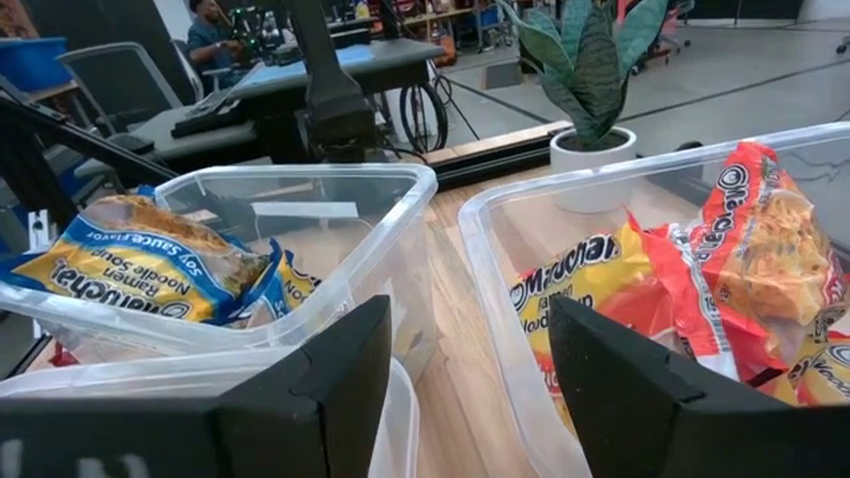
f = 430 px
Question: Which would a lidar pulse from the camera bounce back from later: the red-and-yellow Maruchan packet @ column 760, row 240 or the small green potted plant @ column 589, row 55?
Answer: the small green potted plant

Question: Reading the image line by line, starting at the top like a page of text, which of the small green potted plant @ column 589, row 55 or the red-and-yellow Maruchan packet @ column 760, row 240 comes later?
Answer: the red-and-yellow Maruchan packet

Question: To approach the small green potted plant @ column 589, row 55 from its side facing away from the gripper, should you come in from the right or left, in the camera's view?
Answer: right

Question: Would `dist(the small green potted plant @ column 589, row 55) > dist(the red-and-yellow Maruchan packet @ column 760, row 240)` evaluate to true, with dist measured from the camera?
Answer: yes

